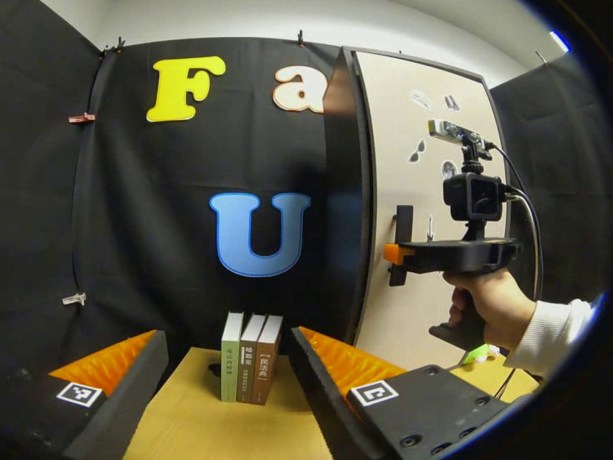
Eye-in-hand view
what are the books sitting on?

a yellowish wood-look tabletop

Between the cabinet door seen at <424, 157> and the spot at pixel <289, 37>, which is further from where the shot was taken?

The spot at pixel <289, 37>.

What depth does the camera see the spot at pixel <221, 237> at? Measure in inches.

32.4 inches.

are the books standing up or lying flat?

the books are standing upright.

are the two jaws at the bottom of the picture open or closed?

they're open, with a wide gap between them.

